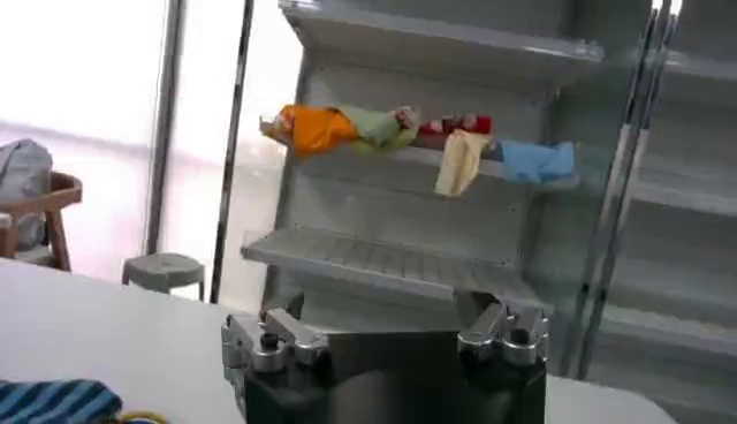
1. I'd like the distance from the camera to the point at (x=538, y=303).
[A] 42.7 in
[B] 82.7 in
[A] 42.7 in
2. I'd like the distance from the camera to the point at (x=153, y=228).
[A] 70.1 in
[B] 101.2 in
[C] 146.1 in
[A] 70.1 in
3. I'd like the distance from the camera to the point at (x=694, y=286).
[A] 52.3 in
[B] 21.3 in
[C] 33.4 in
[A] 52.3 in
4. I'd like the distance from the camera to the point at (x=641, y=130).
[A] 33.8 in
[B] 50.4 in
[A] 33.8 in
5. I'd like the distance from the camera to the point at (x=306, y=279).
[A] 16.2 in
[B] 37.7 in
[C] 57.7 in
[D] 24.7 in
[C] 57.7 in
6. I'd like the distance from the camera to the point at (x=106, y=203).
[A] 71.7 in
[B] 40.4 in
[A] 71.7 in
